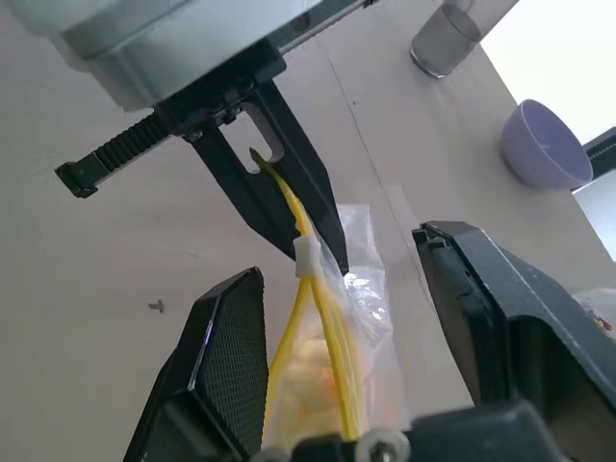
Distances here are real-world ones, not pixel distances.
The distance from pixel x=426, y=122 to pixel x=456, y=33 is 129 mm.
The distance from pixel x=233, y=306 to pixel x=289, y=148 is 58 mm.
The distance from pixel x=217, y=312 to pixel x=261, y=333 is 23 mm.
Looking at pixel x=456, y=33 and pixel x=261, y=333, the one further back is pixel x=456, y=33.
